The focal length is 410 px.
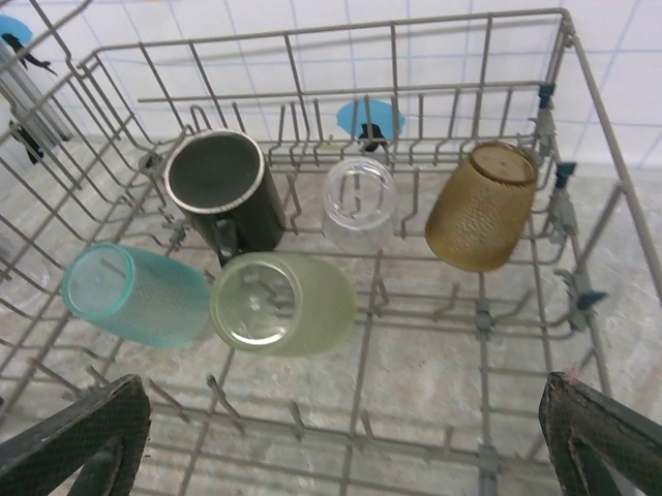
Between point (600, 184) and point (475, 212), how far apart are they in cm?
24.1

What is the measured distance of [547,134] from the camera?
1.200 ft

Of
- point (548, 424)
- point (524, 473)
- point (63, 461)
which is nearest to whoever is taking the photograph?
point (63, 461)

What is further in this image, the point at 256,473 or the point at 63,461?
the point at 256,473

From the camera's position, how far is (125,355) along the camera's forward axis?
386 mm

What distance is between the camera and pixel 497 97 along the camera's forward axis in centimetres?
44.6

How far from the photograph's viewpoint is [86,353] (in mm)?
389

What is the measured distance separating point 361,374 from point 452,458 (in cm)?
8.8

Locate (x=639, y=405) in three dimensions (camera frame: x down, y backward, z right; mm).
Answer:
(114, -291, 221)

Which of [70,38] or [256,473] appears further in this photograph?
[70,38]

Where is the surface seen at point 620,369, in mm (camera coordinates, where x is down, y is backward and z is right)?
(93, -308, 220)

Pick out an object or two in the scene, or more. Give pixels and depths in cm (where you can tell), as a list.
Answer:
- amber tumbler [484,205]: 27.7 cm
- teal cup [129,295]: 27.2 cm
- pale green cup [284,305]: 23.1 cm
- clear glass [359,202]
- black mug [222,186]: 31.2 cm

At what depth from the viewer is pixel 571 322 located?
27.4 cm

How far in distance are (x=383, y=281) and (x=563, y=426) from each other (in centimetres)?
30.6

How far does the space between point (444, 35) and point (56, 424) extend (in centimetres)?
45.8

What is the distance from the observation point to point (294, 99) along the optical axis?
529mm

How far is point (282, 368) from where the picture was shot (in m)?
0.35

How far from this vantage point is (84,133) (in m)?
0.70
